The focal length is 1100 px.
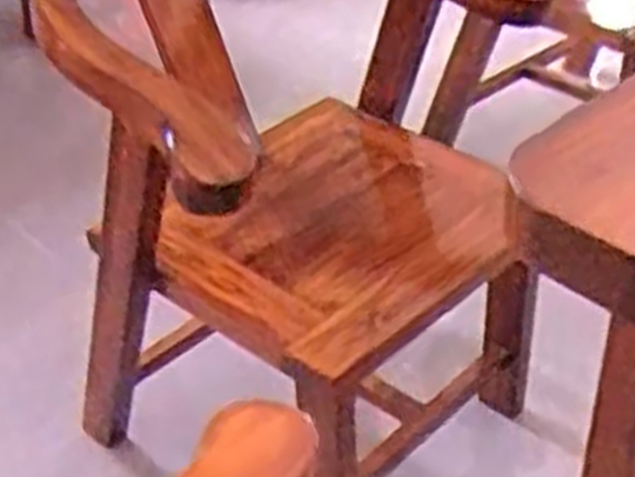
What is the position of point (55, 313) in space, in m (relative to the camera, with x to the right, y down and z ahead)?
(-0.388, 0.111, 1.642)

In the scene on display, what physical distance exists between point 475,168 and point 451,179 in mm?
38

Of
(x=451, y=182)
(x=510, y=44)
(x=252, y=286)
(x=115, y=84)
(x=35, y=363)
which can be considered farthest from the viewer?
(x=510, y=44)

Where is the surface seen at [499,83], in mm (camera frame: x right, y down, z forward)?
(391, -333, 2364)

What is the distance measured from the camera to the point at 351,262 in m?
1.365

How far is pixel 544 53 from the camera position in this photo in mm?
2412

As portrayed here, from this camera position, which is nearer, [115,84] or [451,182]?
[115,84]

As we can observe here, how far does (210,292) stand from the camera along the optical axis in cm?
132.3

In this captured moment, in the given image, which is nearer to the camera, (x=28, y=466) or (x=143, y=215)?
(x=143, y=215)

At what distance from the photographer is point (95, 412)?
1.656 m

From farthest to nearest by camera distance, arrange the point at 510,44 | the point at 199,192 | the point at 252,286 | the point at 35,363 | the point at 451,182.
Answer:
the point at 510,44, the point at 35,363, the point at 451,182, the point at 252,286, the point at 199,192

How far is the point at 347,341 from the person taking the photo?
4.146ft

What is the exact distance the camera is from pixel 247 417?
2.625 feet

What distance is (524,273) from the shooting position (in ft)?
4.879

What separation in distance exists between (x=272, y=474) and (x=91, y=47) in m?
0.611

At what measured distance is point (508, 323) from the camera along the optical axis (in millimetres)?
1546

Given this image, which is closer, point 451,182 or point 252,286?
point 252,286

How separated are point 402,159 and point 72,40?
0.526 meters

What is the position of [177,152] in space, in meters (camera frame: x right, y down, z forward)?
(-0.141, -0.086, 1.105)

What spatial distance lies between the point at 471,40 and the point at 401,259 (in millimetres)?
810

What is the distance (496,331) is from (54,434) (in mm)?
677

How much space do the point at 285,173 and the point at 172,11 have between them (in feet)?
0.907

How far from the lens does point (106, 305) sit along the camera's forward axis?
154.0 centimetres
